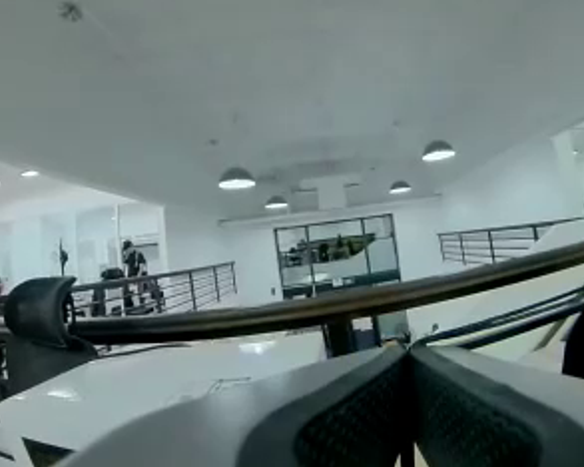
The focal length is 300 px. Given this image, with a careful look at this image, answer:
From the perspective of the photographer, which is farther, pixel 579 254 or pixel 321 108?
pixel 321 108

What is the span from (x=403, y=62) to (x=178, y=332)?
367.9 centimetres

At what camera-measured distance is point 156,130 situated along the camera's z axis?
4.145 m

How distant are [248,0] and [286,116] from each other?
2039 mm

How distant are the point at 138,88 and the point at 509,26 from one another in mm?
4418

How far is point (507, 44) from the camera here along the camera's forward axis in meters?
2.558

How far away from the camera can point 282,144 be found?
5228 mm

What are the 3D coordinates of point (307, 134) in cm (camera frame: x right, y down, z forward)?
(21.3, -163.8, 494.1)

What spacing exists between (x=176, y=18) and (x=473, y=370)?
341.0 centimetres

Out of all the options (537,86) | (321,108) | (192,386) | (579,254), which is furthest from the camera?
(321,108)

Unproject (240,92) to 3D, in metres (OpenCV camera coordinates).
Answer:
(-0.737, -1.763, 3.767)

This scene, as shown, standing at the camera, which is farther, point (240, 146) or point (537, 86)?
point (240, 146)

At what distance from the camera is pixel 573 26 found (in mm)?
1735

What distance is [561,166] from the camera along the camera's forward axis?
2.774m

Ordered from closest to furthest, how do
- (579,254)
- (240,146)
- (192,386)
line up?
1. (192,386)
2. (579,254)
3. (240,146)

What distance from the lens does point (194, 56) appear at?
3067 mm

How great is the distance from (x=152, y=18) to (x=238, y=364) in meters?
3.212

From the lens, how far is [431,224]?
6899mm

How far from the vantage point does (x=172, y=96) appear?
3.709 metres

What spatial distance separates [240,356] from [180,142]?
4675 millimetres

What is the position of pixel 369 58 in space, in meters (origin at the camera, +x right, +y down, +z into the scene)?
(0.813, -2.081, 3.156)

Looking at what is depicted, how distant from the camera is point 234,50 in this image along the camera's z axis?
3045mm

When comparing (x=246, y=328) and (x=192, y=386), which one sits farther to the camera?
(x=246, y=328)
